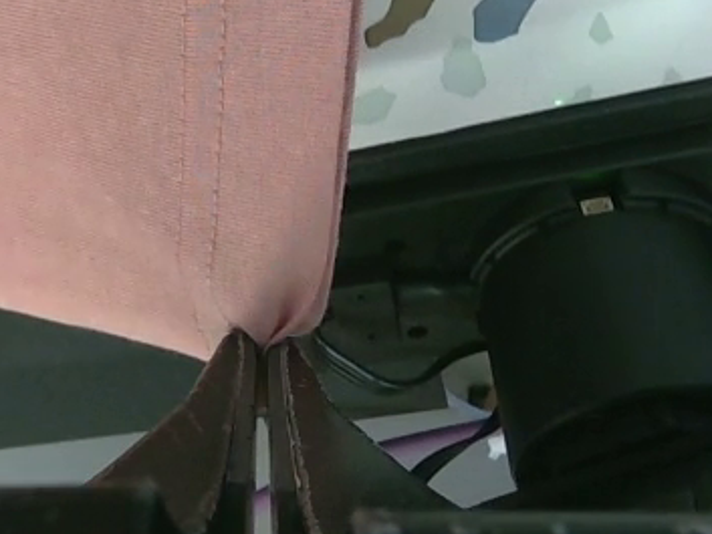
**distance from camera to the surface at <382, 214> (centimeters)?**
Around 21.1 cm

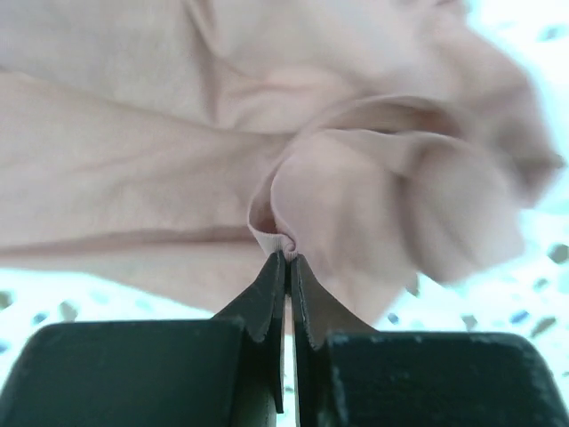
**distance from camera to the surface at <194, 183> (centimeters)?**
Around 20.0 cm

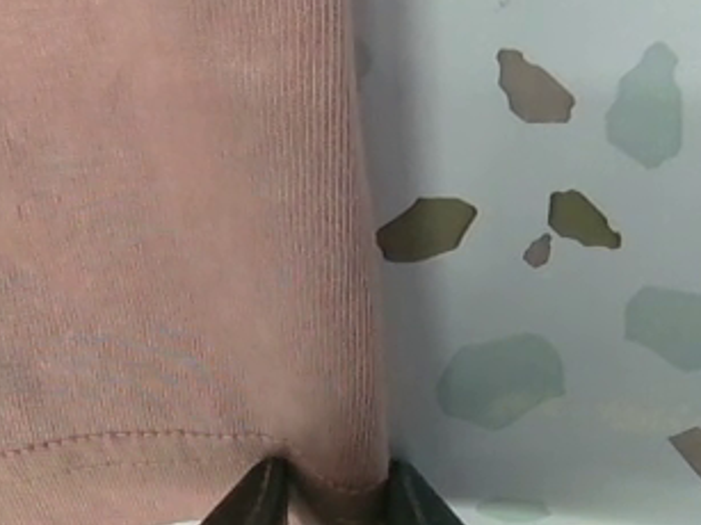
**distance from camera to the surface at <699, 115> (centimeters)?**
Around 9.7 cm

